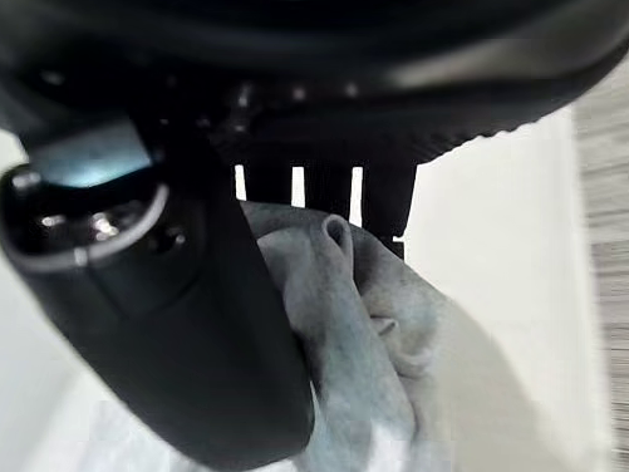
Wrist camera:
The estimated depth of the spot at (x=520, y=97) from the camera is 75 mm.
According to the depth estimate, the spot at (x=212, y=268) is 61 mm from the camera.
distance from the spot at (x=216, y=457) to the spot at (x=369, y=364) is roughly 41 mm
